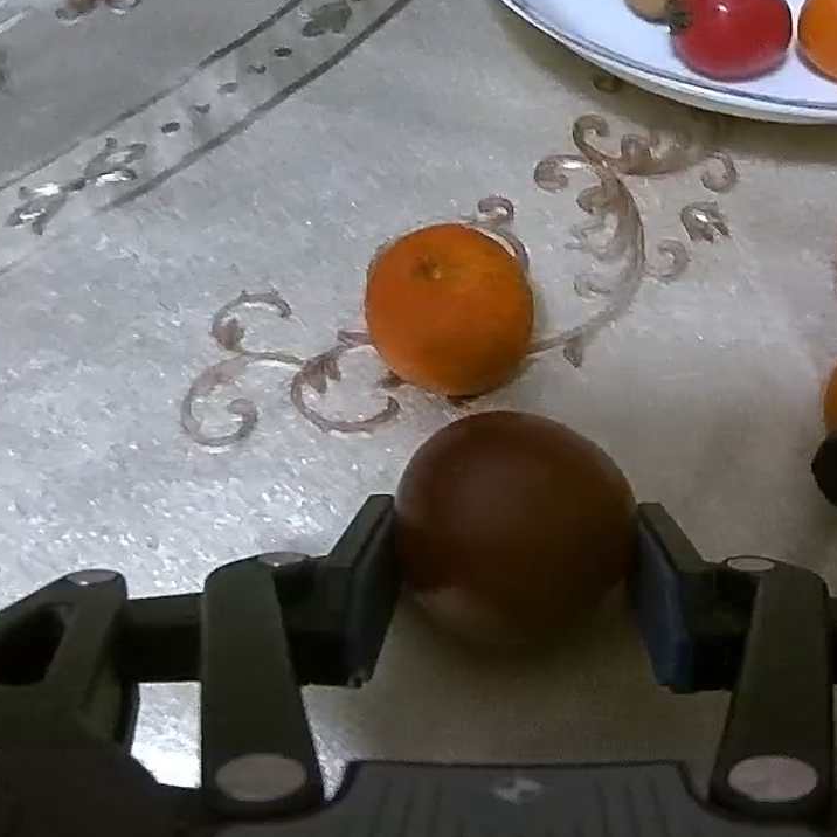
Prompt: A gripper sweeps horizontally across the image from the left edge to the right edge. Which does it pass first, the dark brown round fruit at 517,520 or the dark red tomato at 731,25?
Response: The dark brown round fruit.

Prompt: Would a depth camera at this viewpoint give the dark brown round fruit at 517,520 a lesser depth reading than the dark red tomato at 731,25?
Response: Yes.

Prompt: To crop the dark brown round fruit at 517,520 out of the photo while keeping the dark red tomato at 731,25, which edge should you trim from: top or bottom?
Response: Bottom.

Prompt: To grab the dark red tomato at 731,25 from the side while staying clear of the dark brown round fruit at 517,520, approach from its right or left side, camera's view?
Response: Right.

Prompt: Reading the image line by line, starting at the top like a page of text, which of the dark brown round fruit at 517,520 or the dark red tomato at 731,25 comes later?
Response: The dark brown round fruit.

Prompt: Of the dark brown round fruit at 517,520 and the dark red tomato at 731,25, is the dark brown round fruit at 517,520 the one that isn't nearer the camera?
Response: No.

